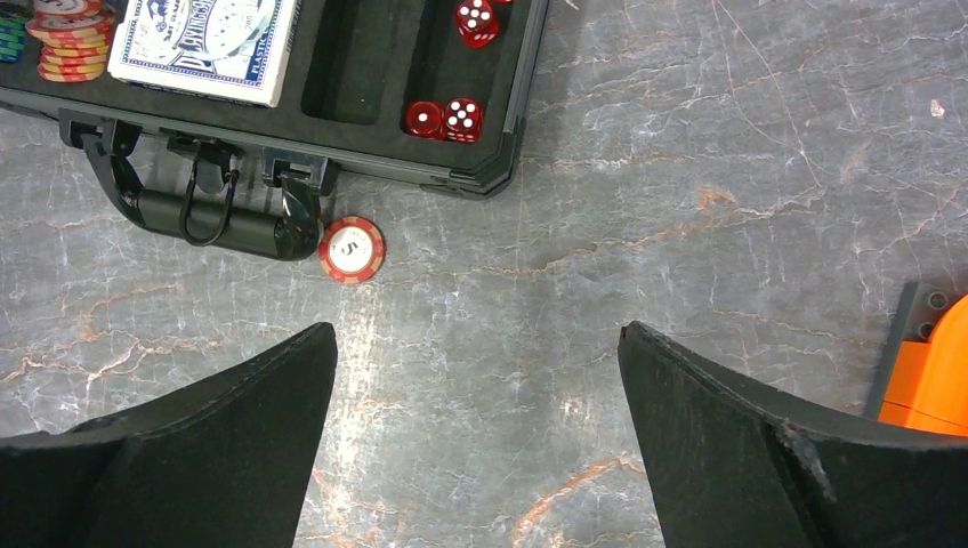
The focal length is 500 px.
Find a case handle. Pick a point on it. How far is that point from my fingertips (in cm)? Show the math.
Where the fingertips would meet: at (476, 331), depth ≈ 15.0 cm
Case handle: at (276, 236), depth ≈ 27.4 cm
Ahead = object depth − fingertip depth = 27.4 − 15.0 = 12.4 cm
Right of the fingertips ≈ -11.3 cm
Down from the fingertips ≈ -3.8 cm
Distance = √(ahead² + right² + down²) = √(12.4² + (-11.3)² + (-3.8)²) = 17.2 cm
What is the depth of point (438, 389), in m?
0.282
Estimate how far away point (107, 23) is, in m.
0.259
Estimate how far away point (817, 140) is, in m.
0.267
